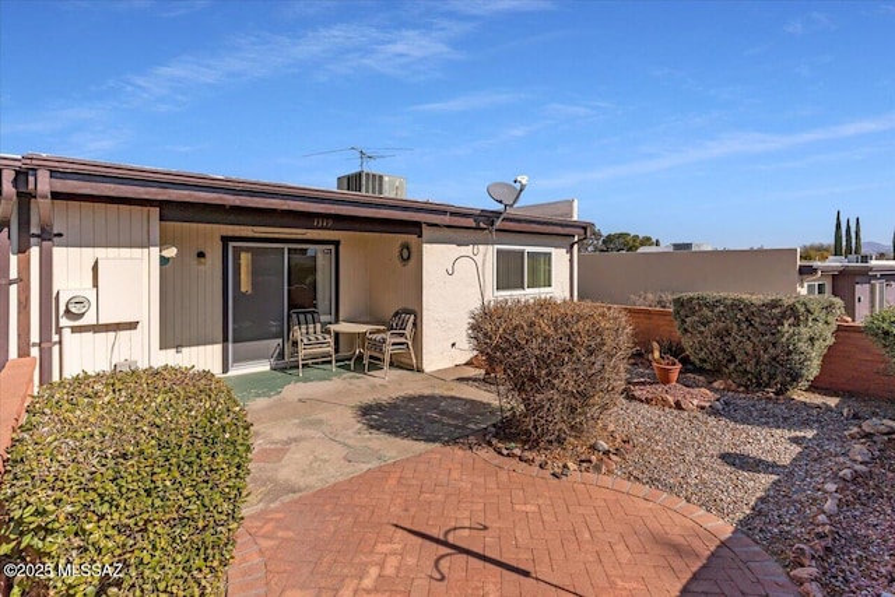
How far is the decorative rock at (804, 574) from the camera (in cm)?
312.5
